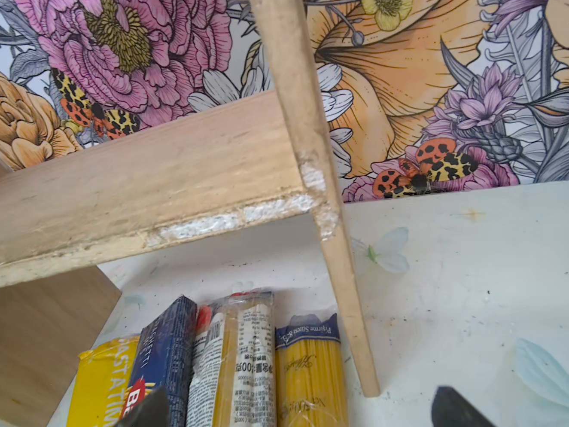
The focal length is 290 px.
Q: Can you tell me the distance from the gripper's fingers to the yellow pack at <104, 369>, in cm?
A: 34.3
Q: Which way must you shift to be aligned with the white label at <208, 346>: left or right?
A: left
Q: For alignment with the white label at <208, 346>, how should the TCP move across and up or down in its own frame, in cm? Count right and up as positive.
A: -8.9, -12.9
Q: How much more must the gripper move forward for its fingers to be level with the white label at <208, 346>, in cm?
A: 14.9
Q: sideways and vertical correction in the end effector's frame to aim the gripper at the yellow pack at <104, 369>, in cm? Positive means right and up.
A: -22.5, -19.0
